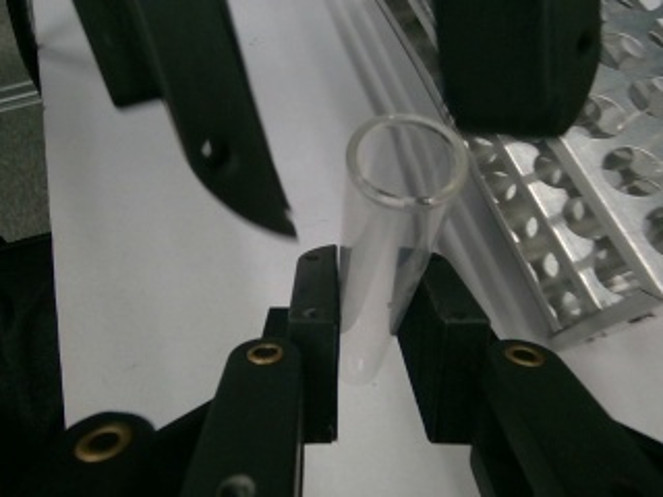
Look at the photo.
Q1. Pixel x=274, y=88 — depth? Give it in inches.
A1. I'd say 10.3 in.

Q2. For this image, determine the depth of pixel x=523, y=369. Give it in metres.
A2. I'd estimate 0.063 m.

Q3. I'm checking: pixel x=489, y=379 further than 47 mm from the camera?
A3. Yes

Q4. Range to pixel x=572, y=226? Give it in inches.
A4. Close to 6.5 in.

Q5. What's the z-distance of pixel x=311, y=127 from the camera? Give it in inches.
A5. I'd estimate 9.8 in.

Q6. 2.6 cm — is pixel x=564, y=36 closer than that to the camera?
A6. No

